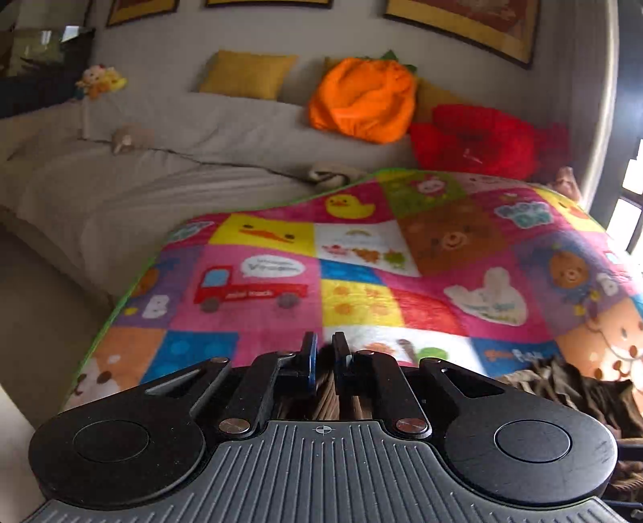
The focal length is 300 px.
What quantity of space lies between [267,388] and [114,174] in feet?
3.349

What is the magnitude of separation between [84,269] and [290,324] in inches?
26.97

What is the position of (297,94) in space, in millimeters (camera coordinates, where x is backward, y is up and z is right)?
(-1130, 735, -107)

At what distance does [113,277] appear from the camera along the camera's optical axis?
639 mm

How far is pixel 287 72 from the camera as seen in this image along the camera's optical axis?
108.8cm

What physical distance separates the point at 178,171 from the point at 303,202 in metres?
0.480

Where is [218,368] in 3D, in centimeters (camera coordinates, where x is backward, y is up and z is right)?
(-8.8, -3.2, -3.3)

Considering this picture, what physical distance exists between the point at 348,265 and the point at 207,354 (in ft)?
0.911

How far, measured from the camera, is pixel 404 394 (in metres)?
0.075

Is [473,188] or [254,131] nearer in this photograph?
[473,188]

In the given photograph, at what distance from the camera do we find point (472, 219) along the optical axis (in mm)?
565

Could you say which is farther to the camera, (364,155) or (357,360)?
(364,155)

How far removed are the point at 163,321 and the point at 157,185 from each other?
598 millimetres

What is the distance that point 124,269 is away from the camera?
626mm

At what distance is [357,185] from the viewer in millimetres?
806

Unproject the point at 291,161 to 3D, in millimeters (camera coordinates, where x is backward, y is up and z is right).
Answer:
(-1011, 369, -108)

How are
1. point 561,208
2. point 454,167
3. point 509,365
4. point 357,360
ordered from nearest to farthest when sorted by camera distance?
1. point 357,360
2. point 509,365
3. point 561,208
4. point 454,167

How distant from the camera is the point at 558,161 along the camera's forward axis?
69.5cm

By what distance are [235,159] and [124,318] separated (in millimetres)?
859

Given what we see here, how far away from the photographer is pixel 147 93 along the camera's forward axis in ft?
3.703

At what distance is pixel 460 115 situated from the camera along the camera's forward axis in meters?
0.831

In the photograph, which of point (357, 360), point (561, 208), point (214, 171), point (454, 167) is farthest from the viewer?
point (214, 171)

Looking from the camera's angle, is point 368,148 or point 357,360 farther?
point 368,148
